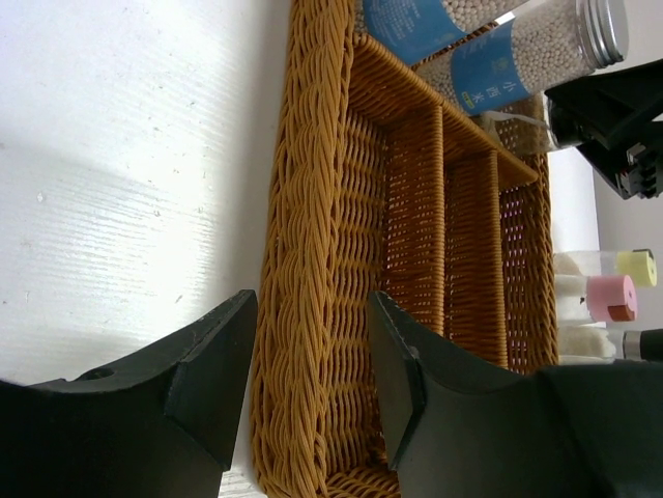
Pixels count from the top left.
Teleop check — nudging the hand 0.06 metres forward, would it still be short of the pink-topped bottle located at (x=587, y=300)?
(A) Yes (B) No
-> (A)
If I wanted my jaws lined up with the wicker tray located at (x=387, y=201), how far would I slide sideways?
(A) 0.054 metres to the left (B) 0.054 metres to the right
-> (B)
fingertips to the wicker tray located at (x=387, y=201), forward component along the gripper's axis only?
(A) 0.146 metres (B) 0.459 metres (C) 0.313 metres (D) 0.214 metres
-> (A)
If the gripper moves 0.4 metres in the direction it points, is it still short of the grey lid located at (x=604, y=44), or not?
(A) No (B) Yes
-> (A)
